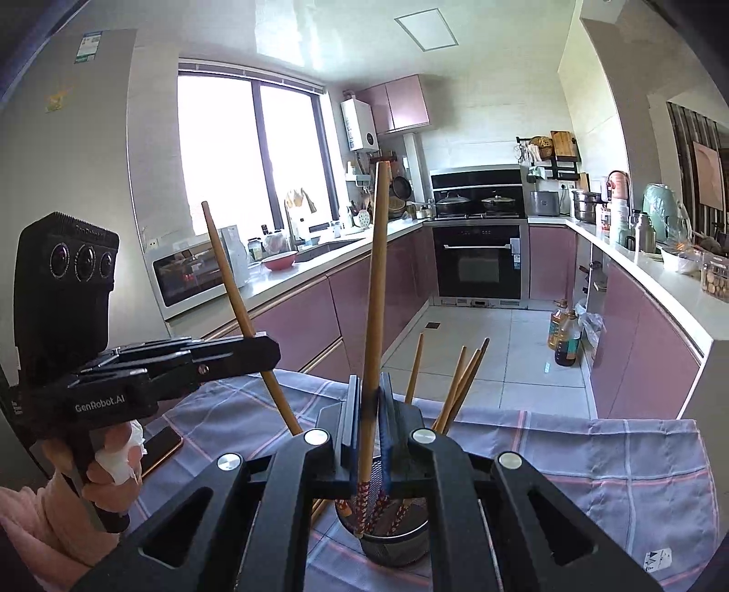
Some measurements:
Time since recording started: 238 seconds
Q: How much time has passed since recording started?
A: 238 seconds
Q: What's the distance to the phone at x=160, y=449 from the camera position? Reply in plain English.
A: Approximately 0.35 meters.
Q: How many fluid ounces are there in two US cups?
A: There are 16 US fluid ounces in two US cups.
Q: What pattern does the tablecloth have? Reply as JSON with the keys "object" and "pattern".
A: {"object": "tablecloth", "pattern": "plaid"}
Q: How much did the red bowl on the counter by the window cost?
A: Can't tell from the photo
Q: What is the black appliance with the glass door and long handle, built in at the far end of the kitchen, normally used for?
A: Baking or roasting food
